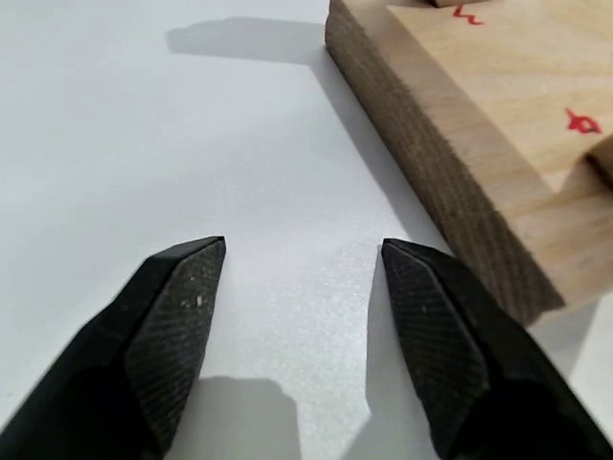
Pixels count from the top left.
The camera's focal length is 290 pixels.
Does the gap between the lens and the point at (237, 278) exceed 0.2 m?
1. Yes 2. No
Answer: 2. No
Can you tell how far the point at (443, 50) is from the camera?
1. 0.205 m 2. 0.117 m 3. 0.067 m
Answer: 2. 0.117 m
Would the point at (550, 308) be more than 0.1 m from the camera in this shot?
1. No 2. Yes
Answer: 1. No
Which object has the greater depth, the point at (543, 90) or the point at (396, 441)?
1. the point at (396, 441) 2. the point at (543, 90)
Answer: 2. the point at (543, 90)
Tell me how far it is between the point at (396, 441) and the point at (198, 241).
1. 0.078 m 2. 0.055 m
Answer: 1. 0.078 m
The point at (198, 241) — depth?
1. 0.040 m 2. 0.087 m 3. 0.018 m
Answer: 2. 0.087 m
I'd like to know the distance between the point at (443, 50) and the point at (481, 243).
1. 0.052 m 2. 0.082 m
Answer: 2. 0.082 m
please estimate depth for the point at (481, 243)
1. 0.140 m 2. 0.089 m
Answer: 2. 0.089 m
